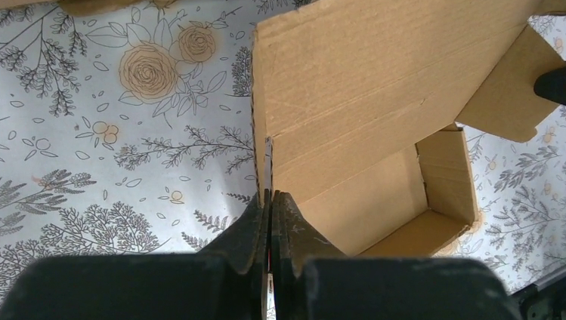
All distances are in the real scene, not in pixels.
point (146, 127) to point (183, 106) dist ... 1.2 inches
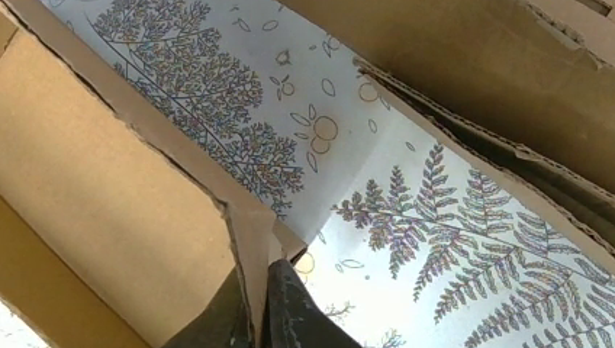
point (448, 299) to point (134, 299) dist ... 5.7 inches
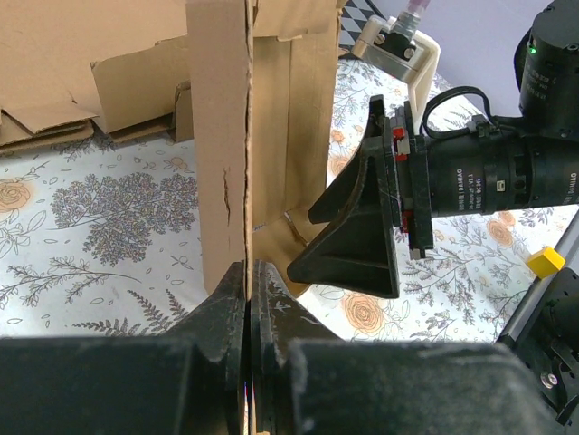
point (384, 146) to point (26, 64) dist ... 13.4 inches
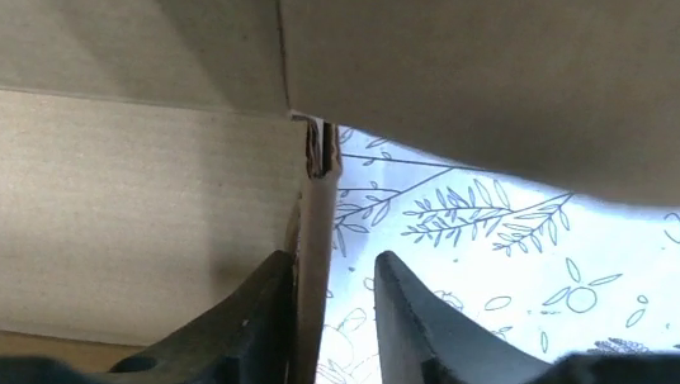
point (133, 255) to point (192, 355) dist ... 3.8 inches
